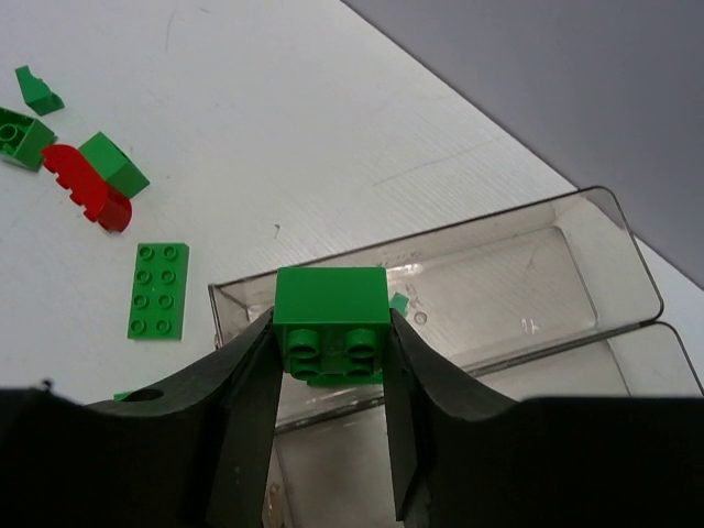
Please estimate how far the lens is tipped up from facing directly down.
15°
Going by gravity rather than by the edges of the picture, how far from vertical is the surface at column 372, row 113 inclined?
90°
